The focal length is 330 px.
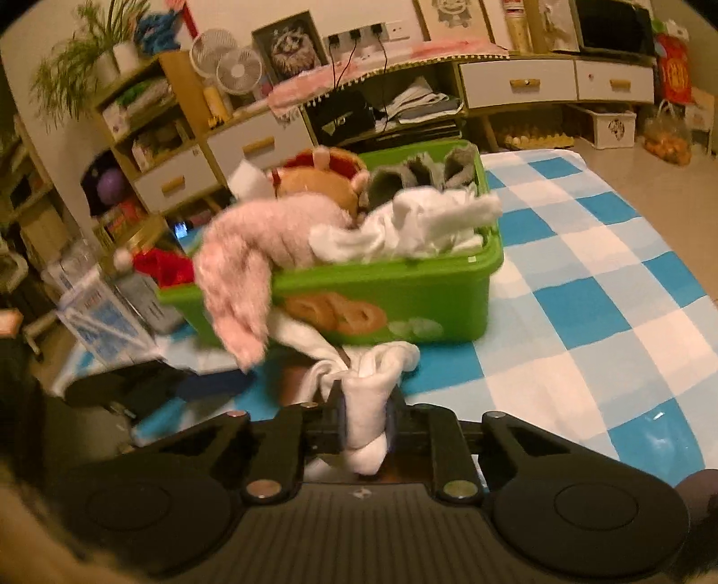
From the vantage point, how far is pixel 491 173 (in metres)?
0.358

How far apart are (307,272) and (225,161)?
3.666 feet

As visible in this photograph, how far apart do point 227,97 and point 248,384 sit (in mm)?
1308

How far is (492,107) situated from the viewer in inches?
36.42

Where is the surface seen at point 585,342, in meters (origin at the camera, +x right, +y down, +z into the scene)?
(0.136, 0.018, 0.170)

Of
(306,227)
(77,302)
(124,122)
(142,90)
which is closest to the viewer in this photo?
(306,227)

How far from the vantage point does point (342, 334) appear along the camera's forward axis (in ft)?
0.693

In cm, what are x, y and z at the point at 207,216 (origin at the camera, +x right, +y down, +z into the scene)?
(-62.7, -39.0, 122.0)

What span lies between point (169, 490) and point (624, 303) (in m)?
0.255

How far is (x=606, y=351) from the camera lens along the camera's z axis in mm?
160

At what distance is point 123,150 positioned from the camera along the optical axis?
966 mm

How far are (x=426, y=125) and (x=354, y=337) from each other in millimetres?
1040

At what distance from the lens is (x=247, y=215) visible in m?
0.171

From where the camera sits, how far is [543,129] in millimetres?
1096

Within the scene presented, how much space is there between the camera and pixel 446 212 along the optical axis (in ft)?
0.494

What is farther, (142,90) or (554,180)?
(142,90)

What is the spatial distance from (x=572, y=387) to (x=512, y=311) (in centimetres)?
6.8

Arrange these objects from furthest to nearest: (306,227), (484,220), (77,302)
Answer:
(77,302)
(306,227)
(484,220)

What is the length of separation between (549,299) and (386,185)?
0.452 ft

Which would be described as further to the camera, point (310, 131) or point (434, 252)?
point (310, 131)

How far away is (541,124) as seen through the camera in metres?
1.095

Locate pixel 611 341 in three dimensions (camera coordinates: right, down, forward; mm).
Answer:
(153, 18, 163)

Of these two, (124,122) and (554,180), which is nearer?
(554,180)
